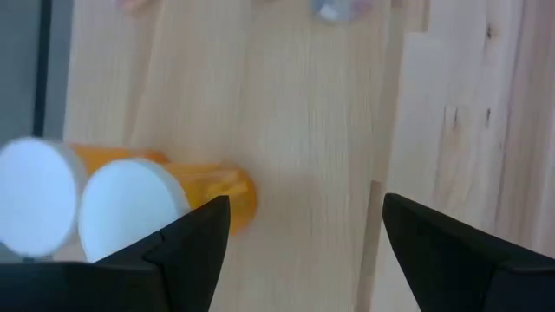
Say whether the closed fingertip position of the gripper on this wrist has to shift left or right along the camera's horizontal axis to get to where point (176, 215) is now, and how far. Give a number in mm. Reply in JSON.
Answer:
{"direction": "left", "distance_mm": 43}

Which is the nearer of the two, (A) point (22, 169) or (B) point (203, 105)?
(A) point (22, 169)

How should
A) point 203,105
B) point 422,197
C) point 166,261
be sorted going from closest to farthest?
point 166,261 < point 203,105 < point 422,197

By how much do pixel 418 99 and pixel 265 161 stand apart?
7.53 inches

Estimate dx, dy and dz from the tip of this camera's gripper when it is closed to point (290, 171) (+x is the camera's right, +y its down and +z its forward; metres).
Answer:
(-0.005, -0.013, 0.041)

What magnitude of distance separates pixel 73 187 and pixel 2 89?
1.579 meters

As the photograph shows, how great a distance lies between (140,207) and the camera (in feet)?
0.290

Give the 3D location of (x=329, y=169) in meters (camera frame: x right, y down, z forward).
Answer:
(0.026, 0.005, 0.145)

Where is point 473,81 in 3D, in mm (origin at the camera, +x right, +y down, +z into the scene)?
(178, -71, 257)

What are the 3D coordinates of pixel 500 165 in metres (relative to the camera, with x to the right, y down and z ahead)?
(0.200, 0.006, 0.252)

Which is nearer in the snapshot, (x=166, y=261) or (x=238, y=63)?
(x=166, y=261)

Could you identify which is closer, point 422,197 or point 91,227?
point 91,227

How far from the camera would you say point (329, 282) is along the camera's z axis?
0.145m

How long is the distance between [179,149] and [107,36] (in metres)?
0.089

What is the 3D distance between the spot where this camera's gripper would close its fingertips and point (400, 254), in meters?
0.036

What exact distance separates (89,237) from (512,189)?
0.314m

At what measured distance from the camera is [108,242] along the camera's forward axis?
3.51 inches

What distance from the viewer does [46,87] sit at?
47.64 inches

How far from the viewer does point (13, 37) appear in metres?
1.123

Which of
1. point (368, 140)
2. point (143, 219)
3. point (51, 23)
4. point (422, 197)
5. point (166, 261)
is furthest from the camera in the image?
point (51, 23)

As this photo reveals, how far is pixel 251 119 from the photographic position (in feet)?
0.509

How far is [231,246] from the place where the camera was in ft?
0.516

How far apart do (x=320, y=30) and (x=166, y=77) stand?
3.68 inches

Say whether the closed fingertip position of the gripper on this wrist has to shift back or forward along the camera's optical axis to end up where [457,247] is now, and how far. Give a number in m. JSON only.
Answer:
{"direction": "back", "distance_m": 0.043}

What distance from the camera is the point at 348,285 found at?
14.3 centimetres

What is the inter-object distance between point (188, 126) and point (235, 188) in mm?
52

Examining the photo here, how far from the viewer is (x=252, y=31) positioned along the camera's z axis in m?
0.155
